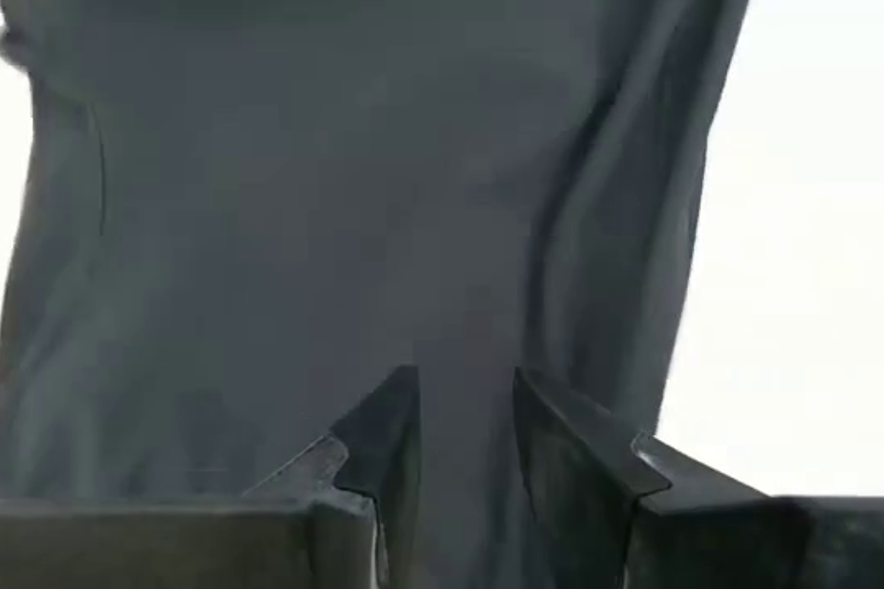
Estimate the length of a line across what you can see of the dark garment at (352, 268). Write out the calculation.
Physical span ≈ 28.7 cm
Edge pixels: (19, 233), (681, 304)
Apparent span = √((681 - 19)² + (304 - 233)²) = 666 px
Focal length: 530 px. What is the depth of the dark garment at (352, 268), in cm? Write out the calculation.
Depth = focal length × physical span / apparent span = 530 × 28.7 / 666 = 22.8 cm
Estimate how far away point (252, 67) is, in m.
0.220
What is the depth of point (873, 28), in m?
0.228
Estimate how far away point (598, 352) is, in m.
0.209
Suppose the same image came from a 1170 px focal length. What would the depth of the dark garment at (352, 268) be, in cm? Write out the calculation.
Depth = focal length × physical span / apparent span = 1170 × 28.7 / 666 = 50.4 cm
